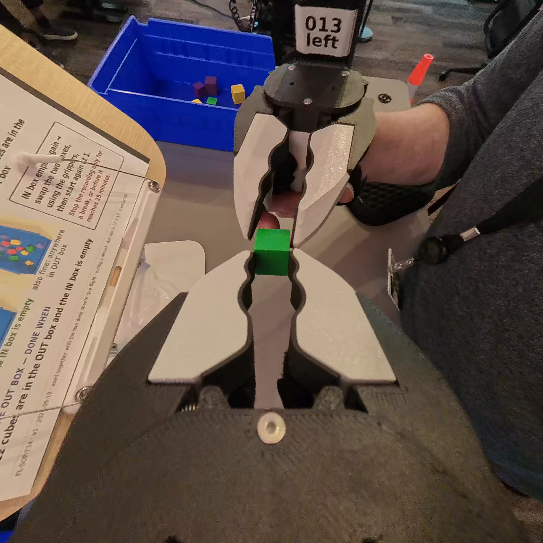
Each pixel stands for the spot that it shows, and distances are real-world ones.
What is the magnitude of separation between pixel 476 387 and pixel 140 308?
43.5 cm

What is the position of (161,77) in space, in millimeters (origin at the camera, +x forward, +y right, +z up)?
(534, -259, 456)

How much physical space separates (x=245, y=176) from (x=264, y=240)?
0.045 metres

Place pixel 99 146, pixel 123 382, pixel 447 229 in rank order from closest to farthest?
pixel 123 382
pixel 99 146
pixel 447 229

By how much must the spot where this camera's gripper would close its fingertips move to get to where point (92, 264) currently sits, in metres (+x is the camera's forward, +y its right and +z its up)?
(0.053, -0.155, -0.005)

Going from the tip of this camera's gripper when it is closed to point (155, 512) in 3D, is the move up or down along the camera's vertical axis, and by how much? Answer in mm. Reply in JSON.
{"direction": "down", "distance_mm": 51}

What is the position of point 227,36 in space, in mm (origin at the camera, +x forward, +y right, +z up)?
(455, -88, 470)

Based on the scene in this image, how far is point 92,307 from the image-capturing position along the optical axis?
0.626 ft

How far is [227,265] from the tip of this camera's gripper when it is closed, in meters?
0.041

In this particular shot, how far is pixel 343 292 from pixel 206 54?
634mm

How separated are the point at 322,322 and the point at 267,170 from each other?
10.5cm

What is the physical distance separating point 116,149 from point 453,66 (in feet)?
10.981

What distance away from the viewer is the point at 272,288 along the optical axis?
38.5 centimetres

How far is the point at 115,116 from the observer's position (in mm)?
235

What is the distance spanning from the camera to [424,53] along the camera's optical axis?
2.276 meters

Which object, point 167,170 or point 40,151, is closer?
point 40,151

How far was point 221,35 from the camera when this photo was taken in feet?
1.493

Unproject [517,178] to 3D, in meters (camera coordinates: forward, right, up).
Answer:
(0.195, 0.210, 0.079)

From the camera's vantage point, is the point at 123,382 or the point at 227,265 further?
the point at 227,265

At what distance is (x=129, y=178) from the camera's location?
0.229m

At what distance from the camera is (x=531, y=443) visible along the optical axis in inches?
8.09

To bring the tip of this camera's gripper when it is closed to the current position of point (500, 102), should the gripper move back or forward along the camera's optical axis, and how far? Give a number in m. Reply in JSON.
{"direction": "forward", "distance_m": 0.122}

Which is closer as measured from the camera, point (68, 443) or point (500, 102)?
point (68, 443)

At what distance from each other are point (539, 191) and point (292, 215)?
0.188m

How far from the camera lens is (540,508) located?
1035 millimetres

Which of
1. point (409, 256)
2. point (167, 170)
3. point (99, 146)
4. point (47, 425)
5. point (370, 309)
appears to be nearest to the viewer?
point (370, 309)

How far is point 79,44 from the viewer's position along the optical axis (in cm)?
206.9
